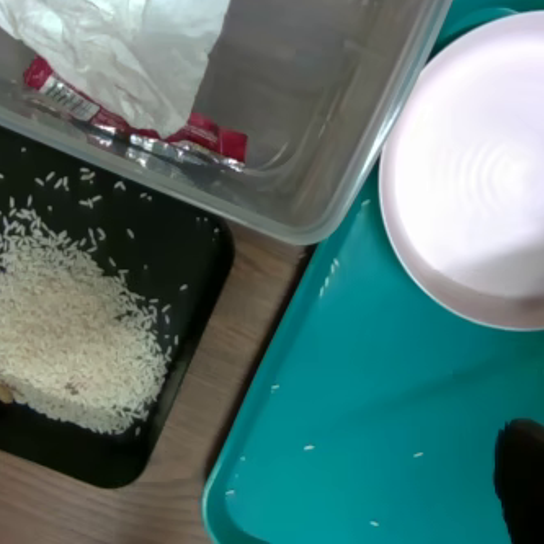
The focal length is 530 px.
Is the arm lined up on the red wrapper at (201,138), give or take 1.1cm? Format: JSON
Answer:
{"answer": false}
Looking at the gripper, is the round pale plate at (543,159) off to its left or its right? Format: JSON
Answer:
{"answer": "right"}
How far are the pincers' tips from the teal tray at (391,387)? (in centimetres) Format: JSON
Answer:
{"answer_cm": 28.3}
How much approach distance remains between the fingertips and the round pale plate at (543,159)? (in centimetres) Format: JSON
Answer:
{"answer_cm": 24.7}
